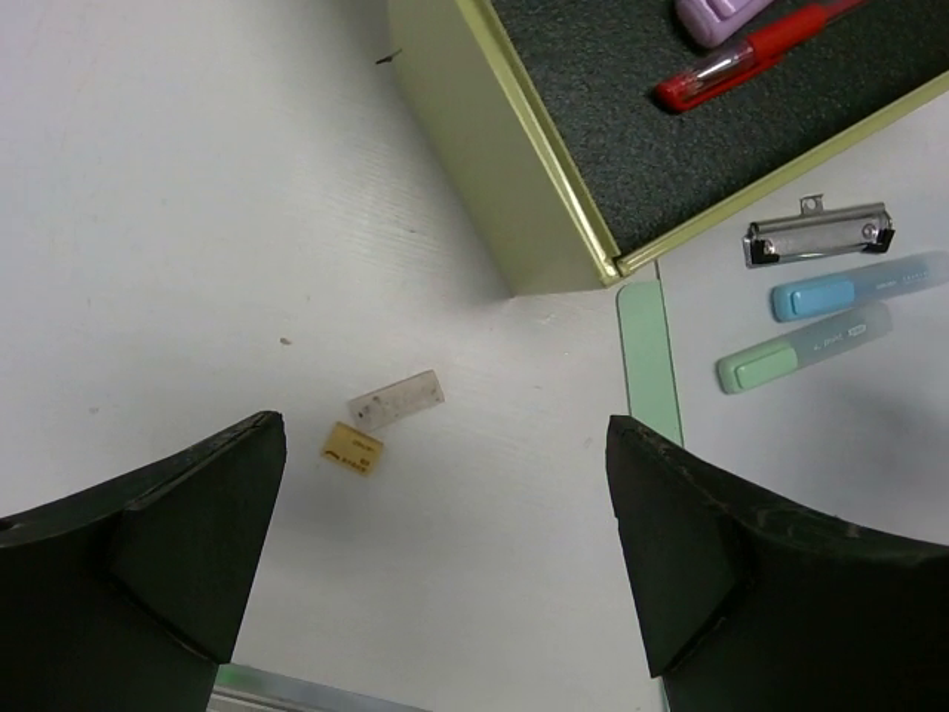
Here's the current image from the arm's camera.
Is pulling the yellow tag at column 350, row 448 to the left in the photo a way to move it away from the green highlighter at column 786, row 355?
Yes
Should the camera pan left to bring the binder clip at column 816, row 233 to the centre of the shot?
No
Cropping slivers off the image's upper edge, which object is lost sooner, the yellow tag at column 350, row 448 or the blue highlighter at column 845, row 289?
The blue highlighter
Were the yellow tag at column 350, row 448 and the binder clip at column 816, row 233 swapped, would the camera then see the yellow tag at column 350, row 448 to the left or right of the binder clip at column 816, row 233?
Right
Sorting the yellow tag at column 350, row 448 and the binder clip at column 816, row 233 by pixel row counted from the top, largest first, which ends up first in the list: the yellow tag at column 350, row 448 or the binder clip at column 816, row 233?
The yellow tag
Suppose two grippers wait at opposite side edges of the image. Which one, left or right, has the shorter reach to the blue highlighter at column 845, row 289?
Right
